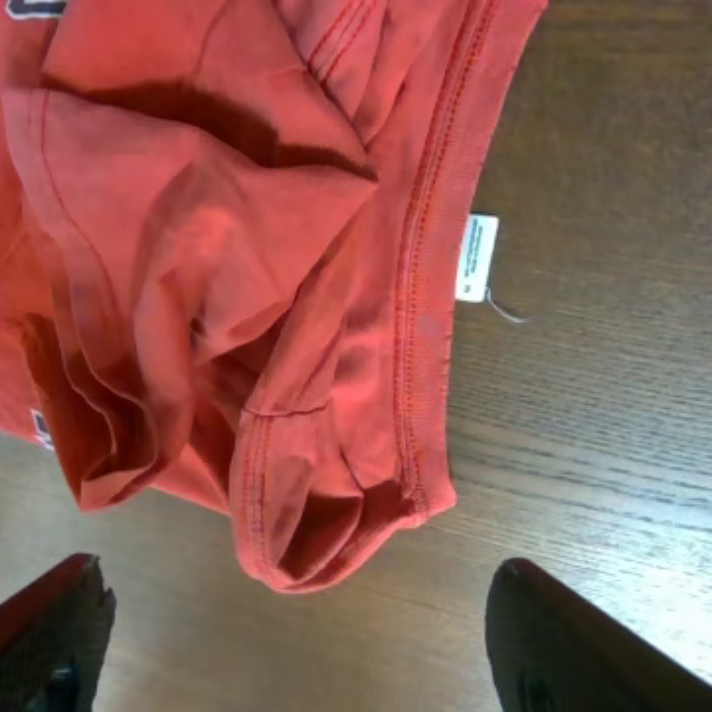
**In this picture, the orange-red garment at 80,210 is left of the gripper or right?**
left

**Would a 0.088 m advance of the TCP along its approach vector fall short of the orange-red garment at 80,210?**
yes

